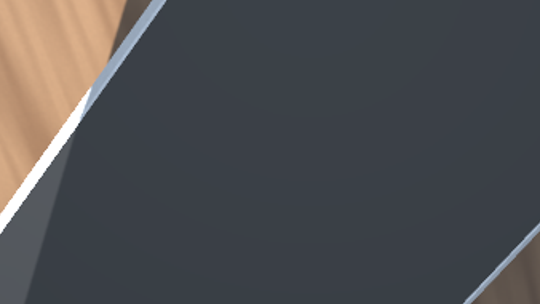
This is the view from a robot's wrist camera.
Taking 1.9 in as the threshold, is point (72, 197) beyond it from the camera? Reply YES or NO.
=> YES
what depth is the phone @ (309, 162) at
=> 4.5 in
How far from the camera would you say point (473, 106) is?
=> 4.3 in
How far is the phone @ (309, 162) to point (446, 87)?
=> 1.0 in
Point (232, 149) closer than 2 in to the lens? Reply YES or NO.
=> NO
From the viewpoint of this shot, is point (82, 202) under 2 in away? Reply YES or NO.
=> NO
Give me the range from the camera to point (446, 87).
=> 4.3 in
